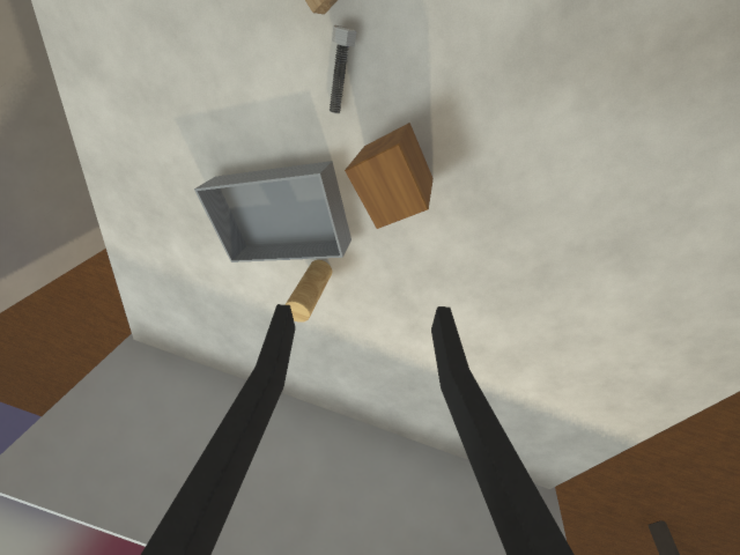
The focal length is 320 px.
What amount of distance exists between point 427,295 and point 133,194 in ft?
1.206

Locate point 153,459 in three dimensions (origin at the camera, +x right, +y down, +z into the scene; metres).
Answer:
(-0.308, 0.258, 0.458)

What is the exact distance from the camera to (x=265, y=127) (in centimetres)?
30.2

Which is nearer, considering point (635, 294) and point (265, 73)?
point (265, 73)

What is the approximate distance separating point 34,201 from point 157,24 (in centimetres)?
50.3

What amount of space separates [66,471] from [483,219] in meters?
0.606

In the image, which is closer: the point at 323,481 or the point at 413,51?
the point at 413,51

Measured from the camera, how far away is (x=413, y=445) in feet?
1.892

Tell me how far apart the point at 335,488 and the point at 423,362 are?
0.801 feet

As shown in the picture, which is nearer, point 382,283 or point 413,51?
point 413,51

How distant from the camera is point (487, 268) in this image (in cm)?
34.2

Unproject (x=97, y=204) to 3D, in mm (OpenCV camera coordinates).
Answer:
(-340, -92, 403)

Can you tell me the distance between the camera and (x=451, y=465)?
1.868ft

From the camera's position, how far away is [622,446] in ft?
1.546

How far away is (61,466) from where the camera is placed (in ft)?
1.397

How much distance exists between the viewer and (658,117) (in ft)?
0.778

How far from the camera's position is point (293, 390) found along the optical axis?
56.8cm
